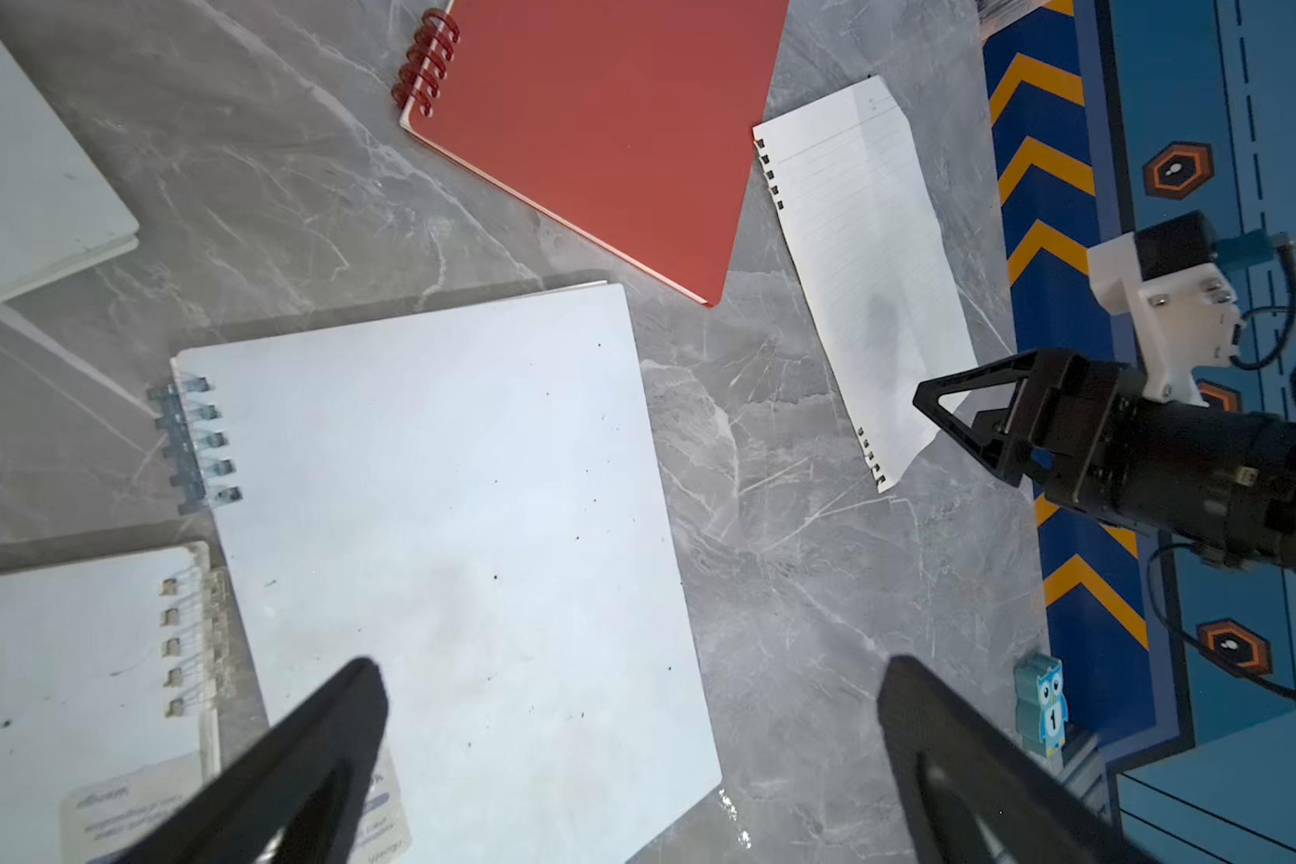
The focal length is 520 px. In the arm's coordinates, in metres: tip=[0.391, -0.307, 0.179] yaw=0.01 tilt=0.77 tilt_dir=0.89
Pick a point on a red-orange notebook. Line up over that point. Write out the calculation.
Red-orange notebook: at (608, 93)
Going straight down, the gripper lands at: (447, 547)
Gap right in the picture ≈ 0.075 m
Gap up in the picture ≈ 0.218 m
Picture right, in the arm's axes = (cos(yaw), sin(yaw)) = (cos(0.01), sin(0.01)) = (1.000, 0.010)
Picture up, in the arm's axes = (-sin(yaw), cos(yaw)) = (-0.010, 1.000)
Move = gap right × picture right + gap up × picture up = 0.075 × (1.000, 0.010) + 0.218 × (-0.010, 1.000) = (0.073, 0.219) m
New position = tip + move = (0.391, -0.307) + (0.073, 0.219) = (0.464, -0.088) m
Length of the move = √(0.073² + 0.219²) = 0.231 m
Lined up before the move (within 0.02 m)? 0.231 ≥ 0.02, so no
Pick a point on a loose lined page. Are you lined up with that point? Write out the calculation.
Loose lined page: at (865, 257)
Going straight down, the gripper lands at: (447, 547)
Gap right in the picture ≈ 0.291 m
Gap up in the picture ≈ 0.171 m
Picture right, in the arm's axes = (cos(yaw), sin(yaw)) = (cos(0.01), sin(0.01)) = (1.000, 0.010)
Picture up, in the arm's axes = (-sin(yaw), cos(yaw)) = (-0.010, 1.000)
Move = gap right × picture right + gap up × picture up = 0.291 × (1.000, 0.010) + 0.171 × (-0.010, 1.000) = (0.289, 0.174) m
New position = tip + move = (0.391, -0.307) + (0.289, 0.174) = (0.680, -0.133) m
Length of the move = √(0.289² + 0.174²) = 0.337 m
Lined up (within 0.02 m)? 0.337 ≥ 0.02, so no
